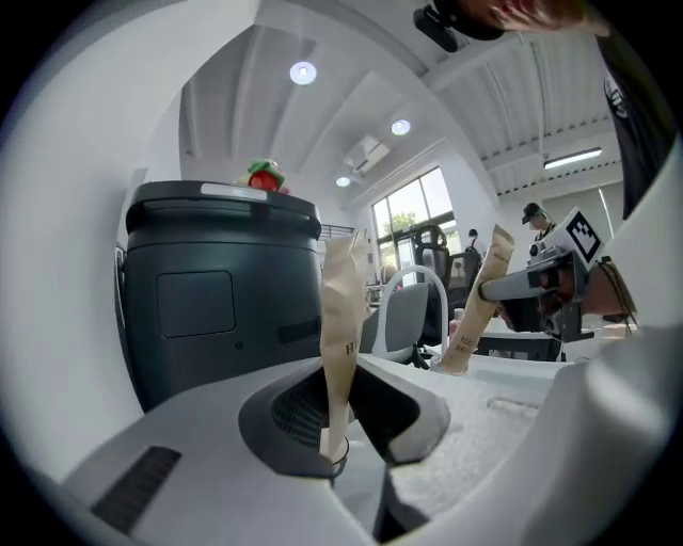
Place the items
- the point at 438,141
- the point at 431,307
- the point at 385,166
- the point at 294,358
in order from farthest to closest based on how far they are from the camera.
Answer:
the point at 385,166 → the point at 438,141 → the point at 431,307 → the point at 294,358

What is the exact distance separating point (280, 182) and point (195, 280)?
1.008 feet

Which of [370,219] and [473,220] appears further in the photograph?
[370,219]

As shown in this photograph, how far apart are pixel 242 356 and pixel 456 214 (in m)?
5.328

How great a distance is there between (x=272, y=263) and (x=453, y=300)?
153.0cm

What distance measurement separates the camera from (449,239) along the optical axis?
14.480 ft

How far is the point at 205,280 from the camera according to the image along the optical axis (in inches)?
10.43

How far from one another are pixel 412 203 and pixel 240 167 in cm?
607.1

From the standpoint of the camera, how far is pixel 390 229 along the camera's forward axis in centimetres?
614.8

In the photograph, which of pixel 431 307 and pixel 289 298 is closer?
pixel 289 298

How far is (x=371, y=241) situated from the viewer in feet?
21.598

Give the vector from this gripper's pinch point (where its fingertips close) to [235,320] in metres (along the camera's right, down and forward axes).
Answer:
(-0.224, 0.043, 0.182)

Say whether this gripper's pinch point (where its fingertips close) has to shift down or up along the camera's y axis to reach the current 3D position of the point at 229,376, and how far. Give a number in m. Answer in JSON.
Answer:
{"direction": "down", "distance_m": 0.161}

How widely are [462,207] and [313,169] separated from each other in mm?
5270

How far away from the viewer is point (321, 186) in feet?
19.822

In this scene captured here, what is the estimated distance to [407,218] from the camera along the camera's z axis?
18.082 feet

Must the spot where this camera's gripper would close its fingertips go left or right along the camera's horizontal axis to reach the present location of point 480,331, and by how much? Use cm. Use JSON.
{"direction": "right", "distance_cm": 16.7}

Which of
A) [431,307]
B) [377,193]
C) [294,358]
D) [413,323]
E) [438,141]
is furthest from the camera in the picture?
[377,193]

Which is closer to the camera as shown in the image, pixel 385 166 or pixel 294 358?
pixel 294 358

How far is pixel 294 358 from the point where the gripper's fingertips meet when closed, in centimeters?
31.5

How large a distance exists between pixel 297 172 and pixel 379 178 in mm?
3086

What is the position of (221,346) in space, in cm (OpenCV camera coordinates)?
(-23.8, 14.5, 26.5)

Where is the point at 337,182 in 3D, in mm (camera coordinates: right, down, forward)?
(-109, -3565, 5822)

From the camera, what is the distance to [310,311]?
0.411m

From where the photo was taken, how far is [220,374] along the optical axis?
252mm

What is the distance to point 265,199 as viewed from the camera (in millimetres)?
301

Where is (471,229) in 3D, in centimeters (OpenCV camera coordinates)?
(351.5, -119.2, 358.4)
